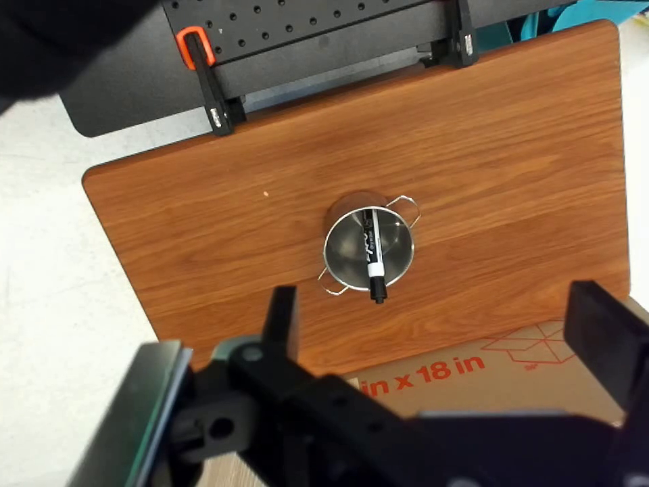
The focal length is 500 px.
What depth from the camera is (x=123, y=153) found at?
130.5cm

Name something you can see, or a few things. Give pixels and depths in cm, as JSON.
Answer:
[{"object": "marker", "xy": [373, 248], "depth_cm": 54.0}]

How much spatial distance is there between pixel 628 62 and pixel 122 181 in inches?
47.59

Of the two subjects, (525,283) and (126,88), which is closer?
(126,88)

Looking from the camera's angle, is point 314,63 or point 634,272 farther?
point 634,272

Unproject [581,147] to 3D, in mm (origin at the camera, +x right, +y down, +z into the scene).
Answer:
(293, -110, 552)

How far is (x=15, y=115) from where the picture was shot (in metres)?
1.268

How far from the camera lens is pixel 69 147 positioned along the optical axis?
1.300 meters

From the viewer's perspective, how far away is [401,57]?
560mm

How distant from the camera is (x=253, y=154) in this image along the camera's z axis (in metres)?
0.551

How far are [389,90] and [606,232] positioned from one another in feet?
1.059

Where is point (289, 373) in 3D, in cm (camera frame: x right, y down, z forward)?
(-0.7, 2.7, 10.5)

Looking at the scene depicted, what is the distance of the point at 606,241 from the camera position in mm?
600

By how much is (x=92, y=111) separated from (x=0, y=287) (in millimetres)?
1156

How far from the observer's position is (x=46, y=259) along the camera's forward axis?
142.7 centimetres

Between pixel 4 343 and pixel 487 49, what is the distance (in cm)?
158.4

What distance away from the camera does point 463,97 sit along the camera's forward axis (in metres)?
0.529

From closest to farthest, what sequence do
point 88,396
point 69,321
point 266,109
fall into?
1. point 266,109
2. point 69,321
3. point 88,396
